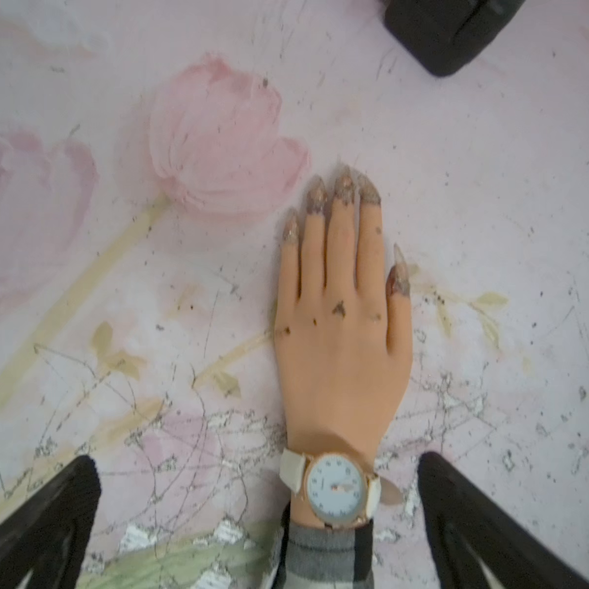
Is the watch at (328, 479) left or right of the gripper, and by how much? 1.5 in right
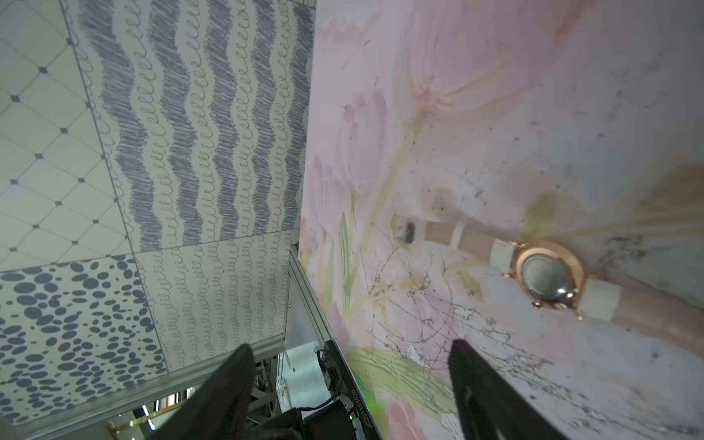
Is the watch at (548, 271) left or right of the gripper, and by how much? 4.0 in right
